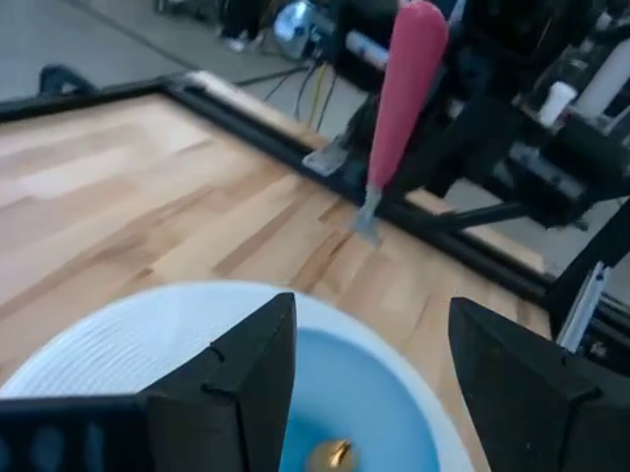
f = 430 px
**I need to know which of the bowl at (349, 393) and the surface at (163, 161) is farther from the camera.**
surface at (163, 161)

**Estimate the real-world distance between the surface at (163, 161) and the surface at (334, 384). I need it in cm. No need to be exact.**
39

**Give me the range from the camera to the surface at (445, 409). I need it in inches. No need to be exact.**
16

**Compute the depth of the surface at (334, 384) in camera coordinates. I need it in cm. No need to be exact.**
34

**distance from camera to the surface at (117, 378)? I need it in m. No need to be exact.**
0.33

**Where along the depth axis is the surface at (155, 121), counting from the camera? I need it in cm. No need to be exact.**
66

